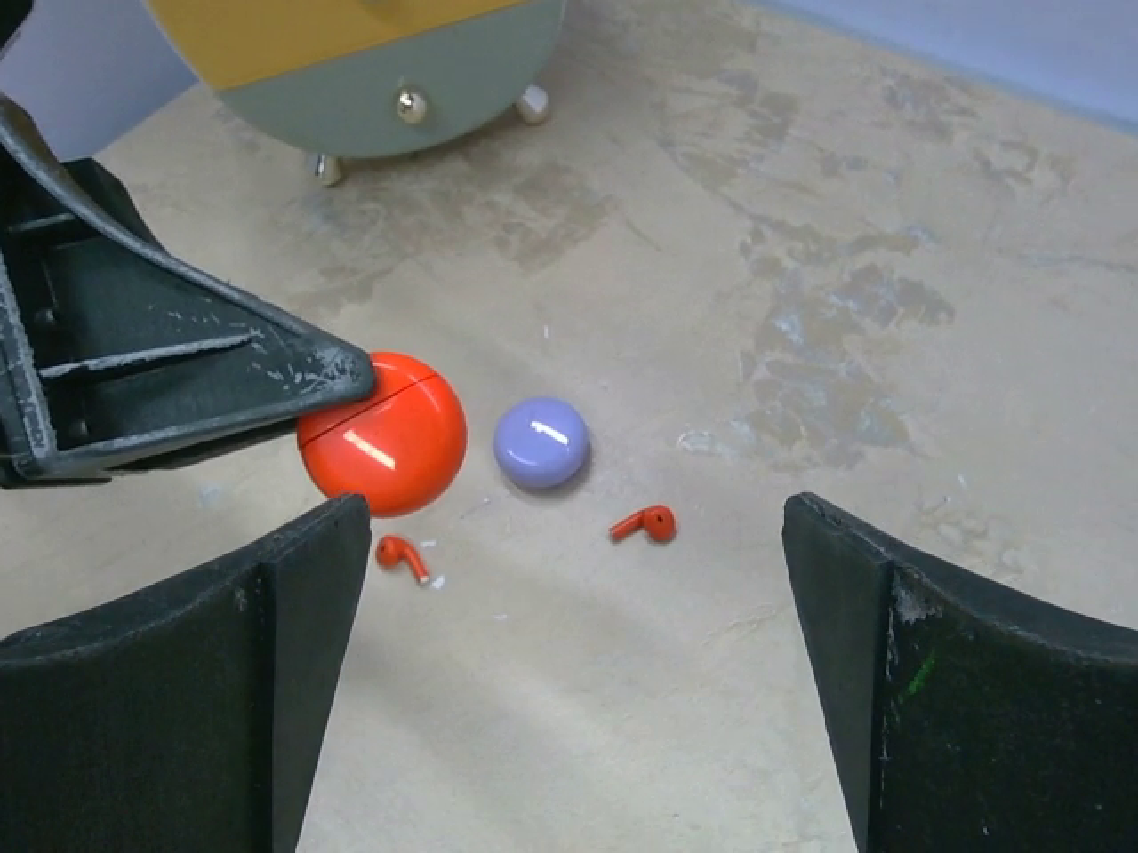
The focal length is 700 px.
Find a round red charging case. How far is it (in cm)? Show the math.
Location: (388, 448)
Opposite edges: (327, 495), (449, 385)
Size in pixels = √((449 - 327)² + (495 - 385)²) = 164 px
Physical size ≈ 4.7 cm
Depth = focal length × physical size / size in pixels = 700 × 4.7 / 164 = 20.1 cm
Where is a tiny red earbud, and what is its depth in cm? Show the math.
Location: (658, 519)
Opposite edges: (617, 524), (676, 524)
Size in pixels = 676 - 617 = 59 px
Physical size ≈ 2.9 cm
Depth = focal length × physical size / size in pixels = 700 × 2.9 / 59 = 34.4 cm
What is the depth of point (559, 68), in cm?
52.7
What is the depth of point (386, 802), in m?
0.307
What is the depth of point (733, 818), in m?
0.287
